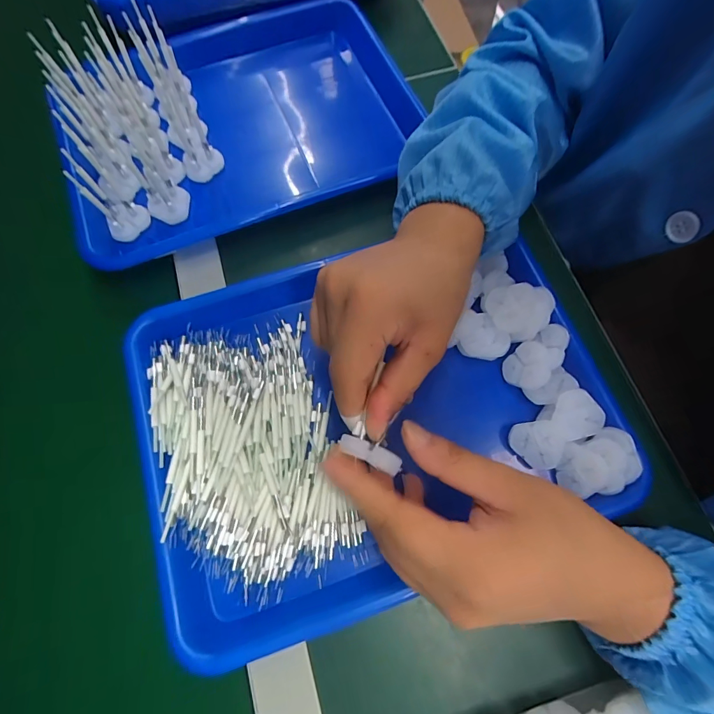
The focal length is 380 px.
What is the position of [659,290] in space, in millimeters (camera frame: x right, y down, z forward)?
(228, -50, 291)

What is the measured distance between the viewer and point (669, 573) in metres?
0.193

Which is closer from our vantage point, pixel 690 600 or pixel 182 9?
pixel 690 600

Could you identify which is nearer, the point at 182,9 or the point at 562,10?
the point at 562,10

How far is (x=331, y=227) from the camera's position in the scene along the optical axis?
0.364 metres

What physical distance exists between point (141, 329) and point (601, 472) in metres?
0.347

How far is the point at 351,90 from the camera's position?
1.394ft

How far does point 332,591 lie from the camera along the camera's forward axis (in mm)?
254

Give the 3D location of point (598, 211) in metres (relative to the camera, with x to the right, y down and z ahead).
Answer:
(0.187, -0.112, 0.299)

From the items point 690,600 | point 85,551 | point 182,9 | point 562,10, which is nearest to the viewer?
point 690,600

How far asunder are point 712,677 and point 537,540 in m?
0.097

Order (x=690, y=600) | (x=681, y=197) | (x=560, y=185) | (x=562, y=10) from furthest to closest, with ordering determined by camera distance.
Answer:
(x=560, y=185) → (x=562, y=10) → (x=681, y=197) → (x=690, y=600)

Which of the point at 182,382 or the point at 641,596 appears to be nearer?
the point at 641,596

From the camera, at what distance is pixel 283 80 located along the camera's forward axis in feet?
1.401

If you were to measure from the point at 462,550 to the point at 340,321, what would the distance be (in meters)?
0.124

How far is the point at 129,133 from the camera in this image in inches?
14.24

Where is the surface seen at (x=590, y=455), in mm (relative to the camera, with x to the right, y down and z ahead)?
(162, 69, 267)

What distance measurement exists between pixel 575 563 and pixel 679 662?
0.072 meters

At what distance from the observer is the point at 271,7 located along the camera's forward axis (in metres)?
0.410

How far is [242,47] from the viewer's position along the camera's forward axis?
0.413 meters

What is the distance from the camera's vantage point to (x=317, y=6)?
0.423 meters

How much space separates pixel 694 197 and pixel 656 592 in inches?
8.98

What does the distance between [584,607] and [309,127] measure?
44.7cm
